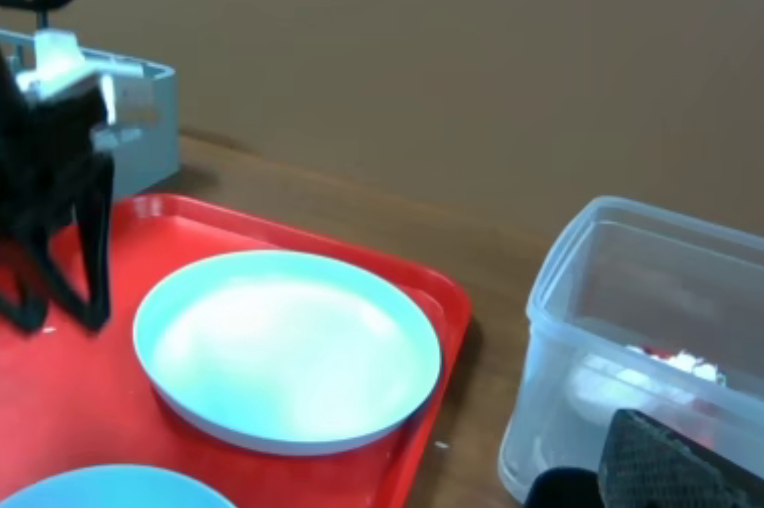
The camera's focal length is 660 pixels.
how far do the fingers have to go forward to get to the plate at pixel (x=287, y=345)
~10.4 in
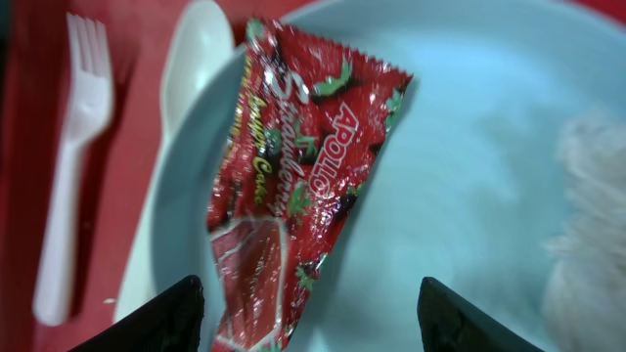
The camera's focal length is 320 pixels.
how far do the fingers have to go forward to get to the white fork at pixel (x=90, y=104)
~3.1 in
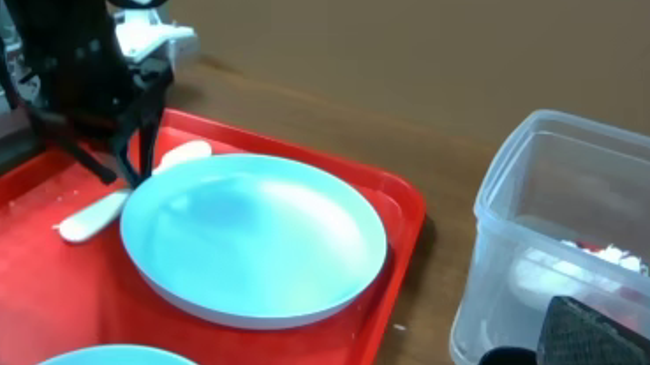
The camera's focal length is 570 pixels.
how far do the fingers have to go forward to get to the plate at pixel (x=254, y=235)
~10.6 in
